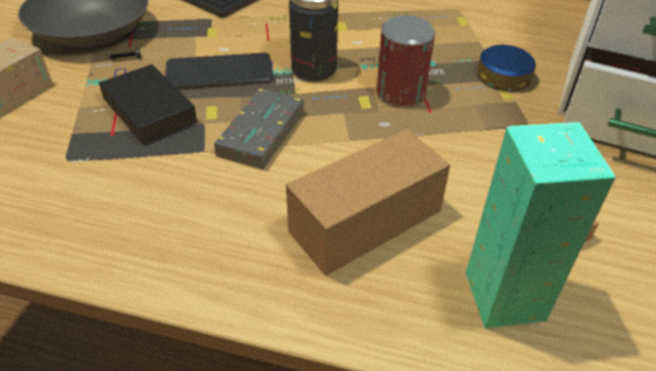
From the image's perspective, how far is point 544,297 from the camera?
550mm

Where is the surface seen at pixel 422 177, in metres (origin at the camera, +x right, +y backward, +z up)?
(0.102, -0.619, 0.008)

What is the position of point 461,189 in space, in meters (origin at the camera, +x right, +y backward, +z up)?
(0.166, -0.716, -0.005)

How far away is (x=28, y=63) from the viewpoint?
2.668 ft

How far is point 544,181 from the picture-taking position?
0.43m

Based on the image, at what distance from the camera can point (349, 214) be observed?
582 millimetres

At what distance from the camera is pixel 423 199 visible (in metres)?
0.65

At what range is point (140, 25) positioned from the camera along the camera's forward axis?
0.98 m

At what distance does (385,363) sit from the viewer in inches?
21.75

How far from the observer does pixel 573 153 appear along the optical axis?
1.502 ft

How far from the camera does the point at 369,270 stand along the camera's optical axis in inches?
24.74

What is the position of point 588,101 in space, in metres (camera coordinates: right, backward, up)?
(0.342, -0.745, 0.110)
